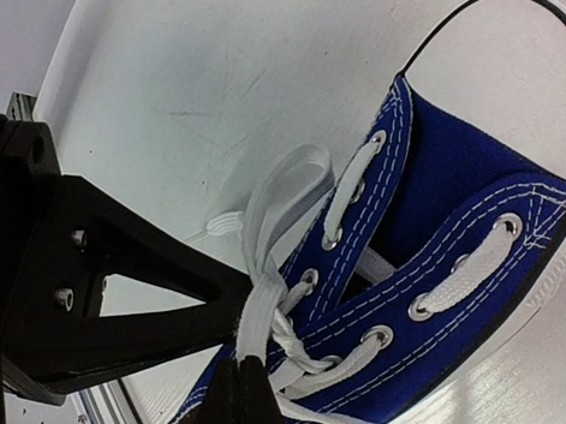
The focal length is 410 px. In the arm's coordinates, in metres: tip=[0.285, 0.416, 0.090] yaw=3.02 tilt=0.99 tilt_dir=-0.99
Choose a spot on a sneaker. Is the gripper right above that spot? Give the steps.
Sneaker: at (466, 221)
Spot straight below the gripper: (313, 349)
Gap right in the image ≈ 0.043 m
Gap up in the image ≈ 0.034 m
Image right, in the arm's axes = (cos(yaw), sin(yaw)) = (cos(3.02), sin(3.02)) = (-0.993, 0.121)
Image up, in the arm's axes = (-sin(yaw), cos(yaw)) = (-0.121, -0.993)
Move = gap right * image right + gap up * image up = 0.043 * (-0.993, 0.121) + 0.034 * (-0.121, -0.993) = (-0.047, -0.029) m
Target = tip + move = (0.285, 0.416) + (-0.047, -0.029) = (0.238, 0.387) m
Distance to move = sqrt((-0.047)^2 + (-0.029)^2) = 0.055 m
Lined up (within 0.02 m)? 0.055 >= 0.02, so no
